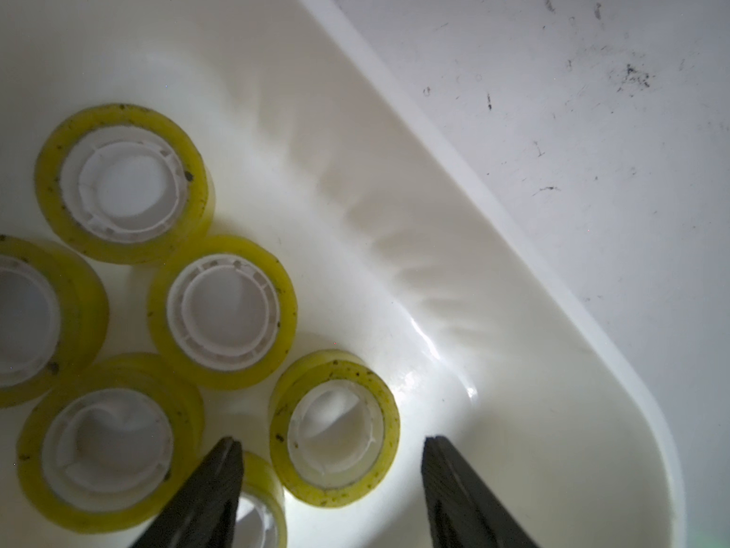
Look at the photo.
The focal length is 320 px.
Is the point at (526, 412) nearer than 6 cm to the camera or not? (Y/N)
N

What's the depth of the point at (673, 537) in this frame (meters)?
0.094 m

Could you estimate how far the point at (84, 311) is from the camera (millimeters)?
92 mm

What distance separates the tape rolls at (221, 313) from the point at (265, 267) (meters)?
0.023 m

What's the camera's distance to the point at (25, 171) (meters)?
0.099 m

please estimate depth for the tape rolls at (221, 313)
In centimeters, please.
10.9 cm

